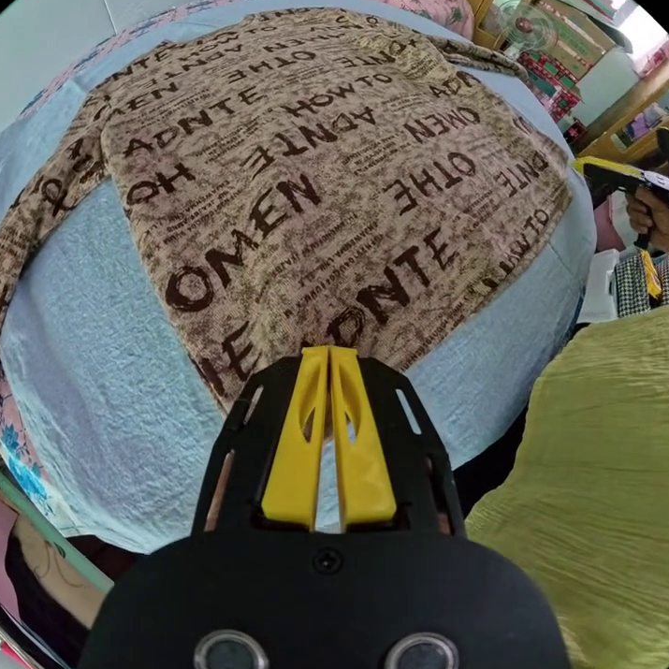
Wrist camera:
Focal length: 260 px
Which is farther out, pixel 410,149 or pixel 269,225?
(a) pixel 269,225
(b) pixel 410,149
b
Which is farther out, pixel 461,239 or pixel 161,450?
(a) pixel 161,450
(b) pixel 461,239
b
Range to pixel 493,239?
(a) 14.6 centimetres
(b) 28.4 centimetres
b
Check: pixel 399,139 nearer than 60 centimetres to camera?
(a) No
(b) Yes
b
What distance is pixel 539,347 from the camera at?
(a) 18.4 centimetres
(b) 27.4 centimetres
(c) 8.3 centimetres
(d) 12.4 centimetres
b
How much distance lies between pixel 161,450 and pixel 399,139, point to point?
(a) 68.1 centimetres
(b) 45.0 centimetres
b
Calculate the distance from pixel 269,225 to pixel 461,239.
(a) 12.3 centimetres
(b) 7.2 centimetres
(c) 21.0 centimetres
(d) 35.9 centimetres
c
